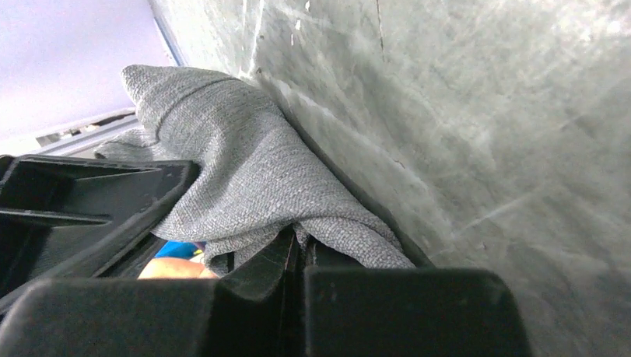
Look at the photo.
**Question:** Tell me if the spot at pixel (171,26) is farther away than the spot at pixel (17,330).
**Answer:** Yes

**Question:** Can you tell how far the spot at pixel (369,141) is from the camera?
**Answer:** 0.093 meters from the camera.

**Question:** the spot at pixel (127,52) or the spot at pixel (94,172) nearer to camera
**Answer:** I'd say the spot at pixel (94,172).

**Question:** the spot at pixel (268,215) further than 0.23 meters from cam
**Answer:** No

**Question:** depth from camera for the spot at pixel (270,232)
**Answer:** It's 0.114 meters away.

